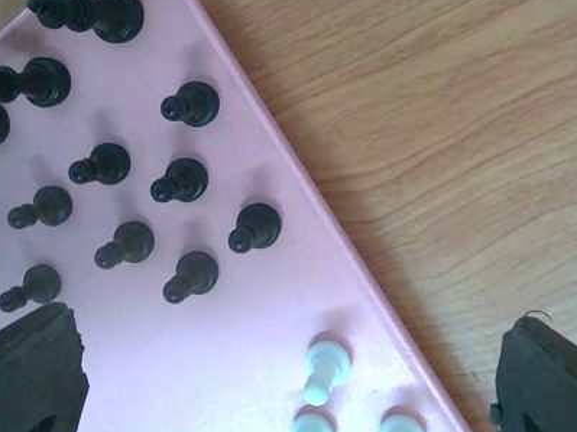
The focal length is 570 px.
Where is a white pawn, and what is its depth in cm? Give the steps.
Pixel: (327, 357)
Edges: (325, 403), (330, 341)
Span in pixels = √((330 - 325)² + (403 - 341)²) = 62 px
True span ≈ 2.1 cm
Distance = focal length · true span / span in pixels = 570 · 2.1 / 62 = 19.3 cm
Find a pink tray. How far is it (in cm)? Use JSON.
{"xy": [193, 403], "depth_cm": 21.8}
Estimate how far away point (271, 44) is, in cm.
19.2
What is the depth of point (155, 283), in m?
0.215
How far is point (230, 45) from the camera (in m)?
0.196
